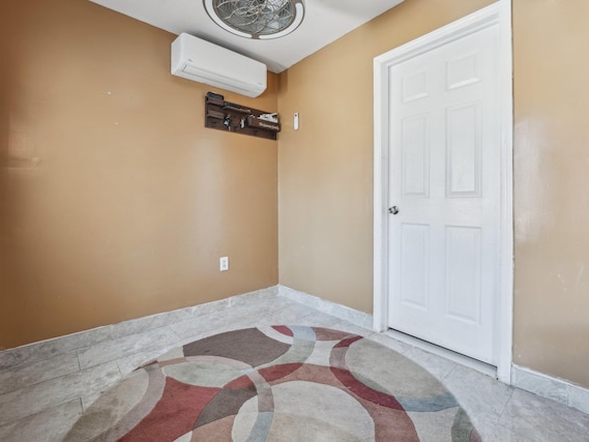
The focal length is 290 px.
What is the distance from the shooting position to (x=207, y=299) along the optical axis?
8.48 ft

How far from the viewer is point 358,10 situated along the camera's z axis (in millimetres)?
2061

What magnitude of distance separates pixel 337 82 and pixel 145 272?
7.19 ft

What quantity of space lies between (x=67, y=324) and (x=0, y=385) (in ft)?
1.42

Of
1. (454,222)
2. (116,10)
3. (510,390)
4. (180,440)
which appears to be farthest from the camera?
(116,10)

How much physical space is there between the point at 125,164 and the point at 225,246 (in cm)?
103

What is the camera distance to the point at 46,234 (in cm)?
191

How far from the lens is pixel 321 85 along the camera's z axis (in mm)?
2563

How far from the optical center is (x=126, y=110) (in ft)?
7.15

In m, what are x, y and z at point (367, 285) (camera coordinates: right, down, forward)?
(0.58, 0.50, 2.23)

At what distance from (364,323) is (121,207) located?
79.8 inches

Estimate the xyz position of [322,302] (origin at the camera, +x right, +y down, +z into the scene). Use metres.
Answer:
(0.26, 0.74, 2.58)

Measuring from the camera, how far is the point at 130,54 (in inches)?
86.7

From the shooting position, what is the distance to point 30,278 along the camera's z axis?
6.13ft

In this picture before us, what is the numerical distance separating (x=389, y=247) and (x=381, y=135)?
0.84 meters

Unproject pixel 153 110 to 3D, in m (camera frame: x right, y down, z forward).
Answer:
(-1.08, -0.86, 2.29)

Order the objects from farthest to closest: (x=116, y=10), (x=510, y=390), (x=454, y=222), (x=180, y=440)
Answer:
(x=116, y=10) > (x=454, y=222) > (x=510, y=390) > (x=180, y=440)

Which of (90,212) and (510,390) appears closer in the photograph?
(510,390)

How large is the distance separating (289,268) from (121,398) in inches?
68.4

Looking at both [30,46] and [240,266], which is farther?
[240,266]

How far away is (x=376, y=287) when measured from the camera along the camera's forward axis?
2141mm

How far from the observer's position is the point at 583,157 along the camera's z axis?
1.26 m

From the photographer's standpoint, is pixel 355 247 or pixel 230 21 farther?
pixel 355 247
